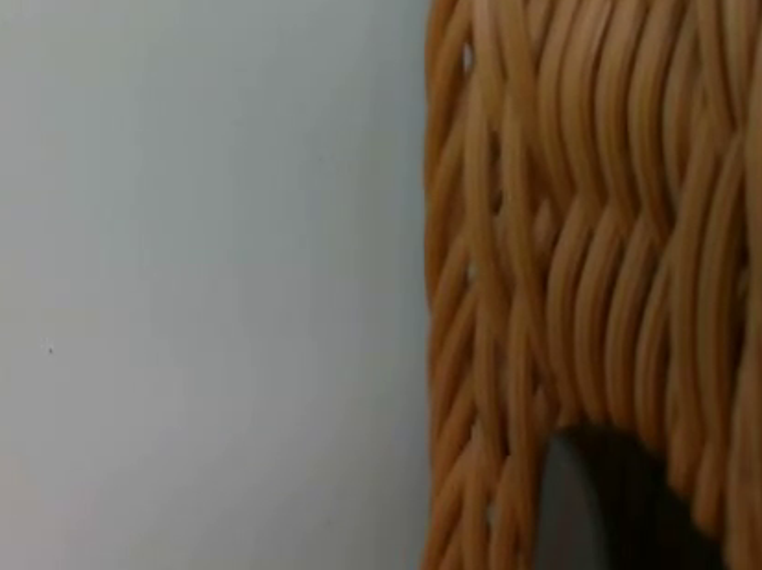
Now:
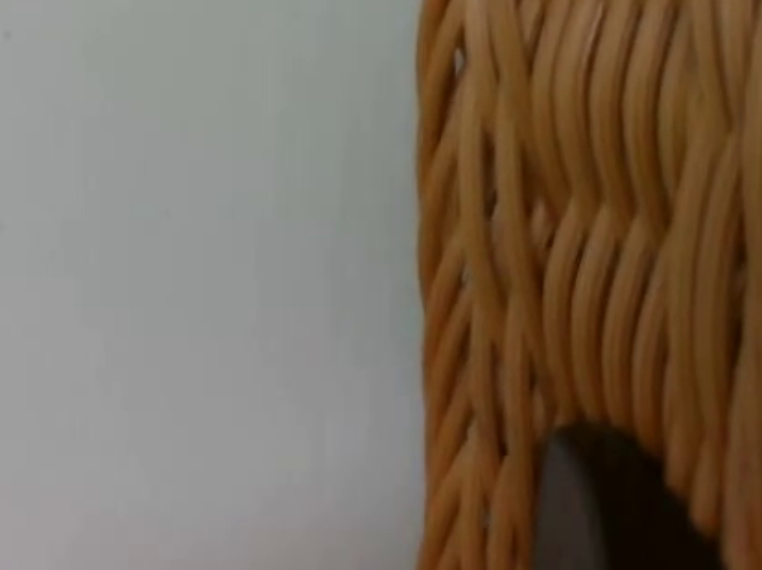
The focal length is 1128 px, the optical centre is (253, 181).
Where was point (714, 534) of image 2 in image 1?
on the gripper
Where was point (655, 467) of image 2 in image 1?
on the gripper
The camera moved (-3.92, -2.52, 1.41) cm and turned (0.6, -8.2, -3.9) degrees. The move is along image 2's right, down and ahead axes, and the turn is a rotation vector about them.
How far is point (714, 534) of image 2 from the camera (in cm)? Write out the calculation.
Same point in image 1: it moves with the camera, so can't triangulate
Estimated depth ≈ 9.9 cm
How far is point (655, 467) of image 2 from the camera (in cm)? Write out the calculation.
Same point in image 1: it moves with the camera, so can't triangulate
Estimated depth ≈ 10.5 cm
